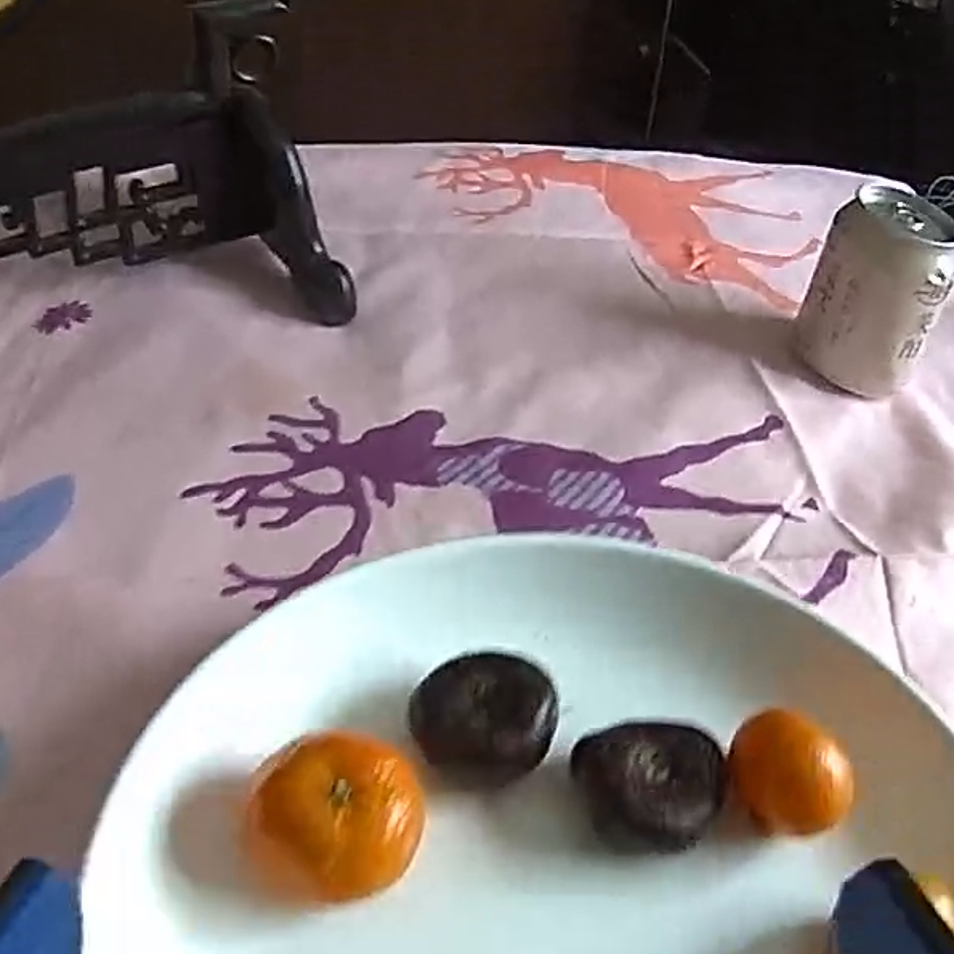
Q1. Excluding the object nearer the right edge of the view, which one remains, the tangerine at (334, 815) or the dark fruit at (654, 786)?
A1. The tangerine

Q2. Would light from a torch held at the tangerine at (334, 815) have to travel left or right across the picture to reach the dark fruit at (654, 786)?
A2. Right

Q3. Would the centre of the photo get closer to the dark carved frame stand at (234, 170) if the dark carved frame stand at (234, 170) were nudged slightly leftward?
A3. No

